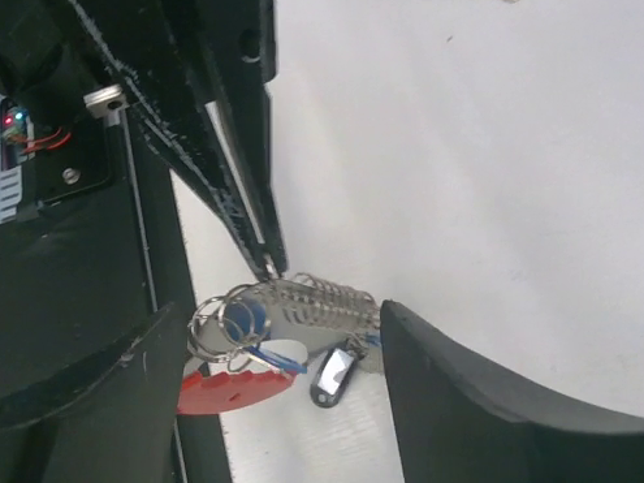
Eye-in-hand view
Estimate depth: the spot at [466, 350]. approximately 10.8 cm
Measure the straight-line distance from the spot at [370, 280] to the spot at [466, 350]. approximately 26.9 cm
Next: the spot at [436, 386] or the spot at [133, 27], which is closer to the camera? the spot at [436, 386]
Now determine: the spot at [488, 250] or the spot at [158, 18], which is farther from the camera? the spot at [488, 250]
What's the distance from my viewpoint to the spot at [191, 292]? approximately 38.8 cm
Depth to the spot at [370, 280], please. approximately 37.7 cm
How far is the spot at [436, 386] away from the spot at [133, 27]? approximately 11.8 cm
Could you work out the distance between the spot at [191, 292] and the spot at [488, 250]? approximately 22.5 cm
